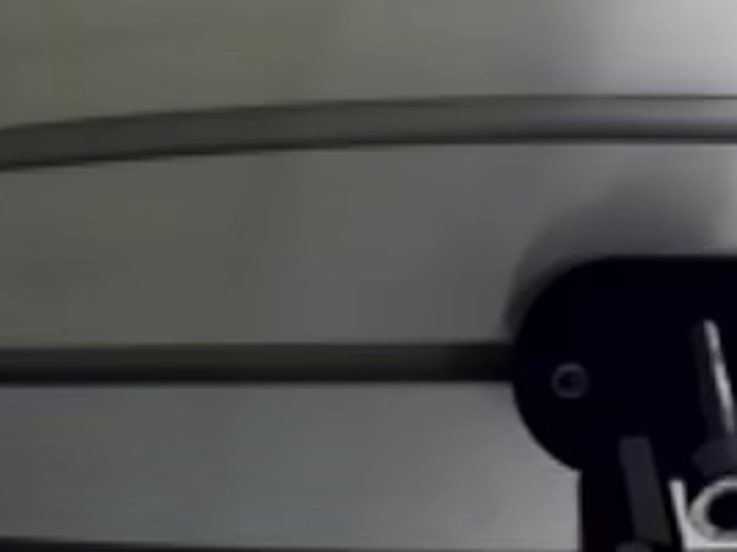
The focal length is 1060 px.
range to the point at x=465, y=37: 200 millimeters
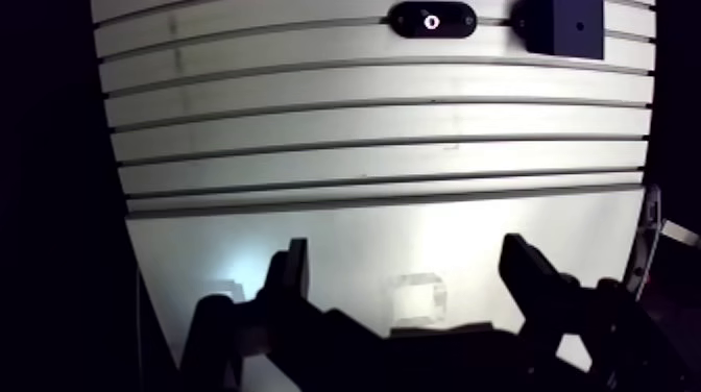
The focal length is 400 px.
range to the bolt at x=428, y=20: 387 millimeters
